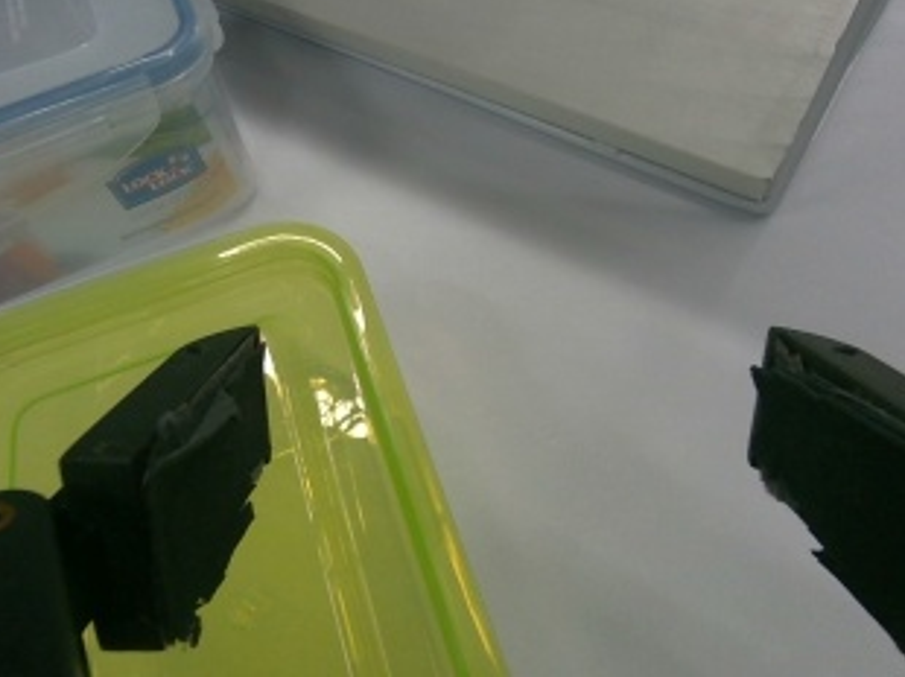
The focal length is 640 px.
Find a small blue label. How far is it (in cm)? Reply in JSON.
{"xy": [170, 170], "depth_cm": 21.6}
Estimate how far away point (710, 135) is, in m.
0.212
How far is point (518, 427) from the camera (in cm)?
18.4
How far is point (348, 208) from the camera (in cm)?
23.4
